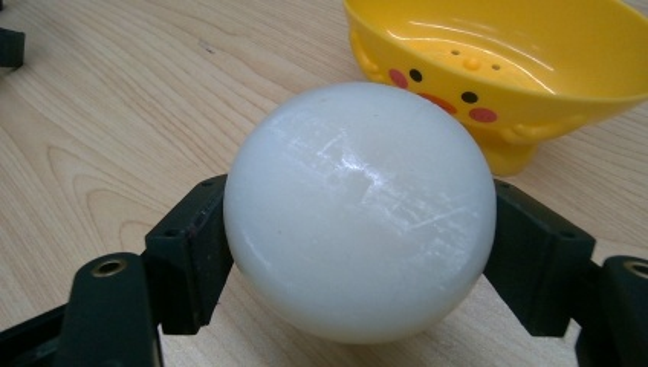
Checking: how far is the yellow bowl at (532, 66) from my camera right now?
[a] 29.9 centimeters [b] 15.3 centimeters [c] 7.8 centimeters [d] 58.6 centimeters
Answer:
b
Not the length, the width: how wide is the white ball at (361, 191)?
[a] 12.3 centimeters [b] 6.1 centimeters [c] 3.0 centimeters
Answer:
b
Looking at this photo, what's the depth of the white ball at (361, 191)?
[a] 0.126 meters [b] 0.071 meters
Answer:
b
